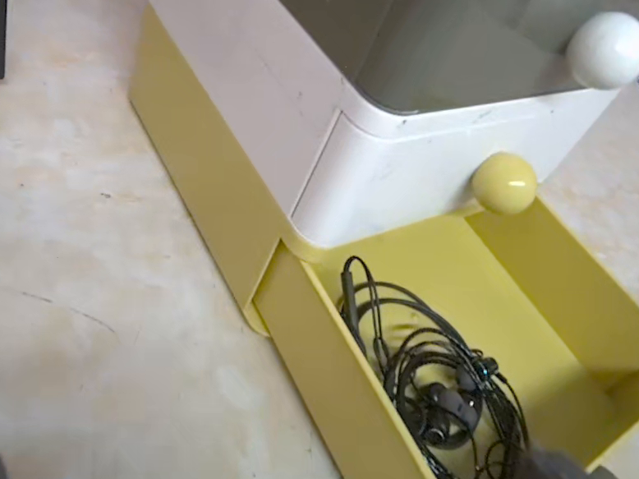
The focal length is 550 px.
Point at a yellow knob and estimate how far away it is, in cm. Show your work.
Position in the image: (505, 177)
Endpoints: (483, 206), (527, 162)
Size in the image = sqrt((527 - 483)**2 + (206 - 162)**2) = 62 px
True size ~ 2.8 cm
Depth = focal length * true size / size in the image = 550 * 2.8 / 62 = 24.8 cm
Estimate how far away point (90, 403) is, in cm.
24.4
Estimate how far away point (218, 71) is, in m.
0.282
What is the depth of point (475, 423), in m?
0.283
